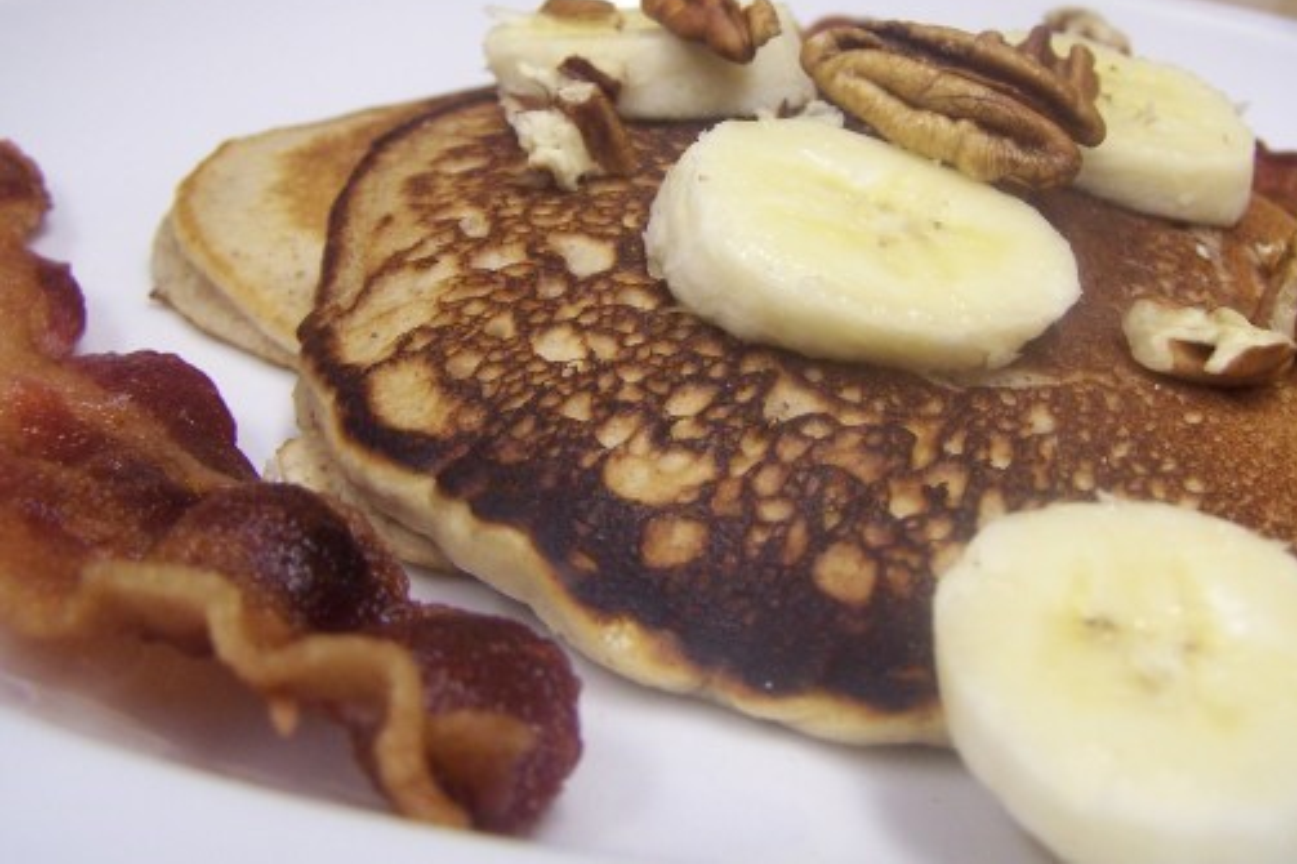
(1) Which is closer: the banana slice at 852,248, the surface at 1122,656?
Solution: surface at 1122,656
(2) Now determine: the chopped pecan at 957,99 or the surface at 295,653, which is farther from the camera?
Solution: chopped pecan at 957,99
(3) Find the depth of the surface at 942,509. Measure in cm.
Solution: 16.4
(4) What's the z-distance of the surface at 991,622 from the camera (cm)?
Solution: 14.6
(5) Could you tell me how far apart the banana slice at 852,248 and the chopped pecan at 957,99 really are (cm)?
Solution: 2.3
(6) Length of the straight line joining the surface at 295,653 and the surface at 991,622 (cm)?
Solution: 4.5
